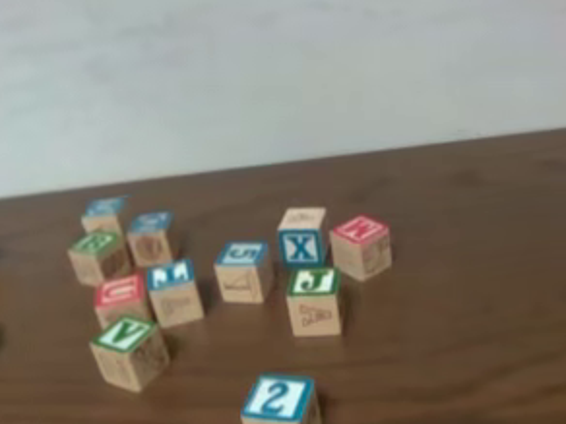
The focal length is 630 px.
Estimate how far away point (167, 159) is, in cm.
62.7
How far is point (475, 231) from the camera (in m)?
0.462
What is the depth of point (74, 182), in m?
0.644
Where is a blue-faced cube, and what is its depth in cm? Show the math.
Position in the image: (171, 277)
Opposite edges: (167, 263), (181, 323)
Apparent size = √((181 - 167)² + (323 - 263)²) = 62 px
Actual size ≈ 4.1 cm
Depth = focal length · actual size / apparent size = 630 · 4.1 / 62 = 41.7 cm
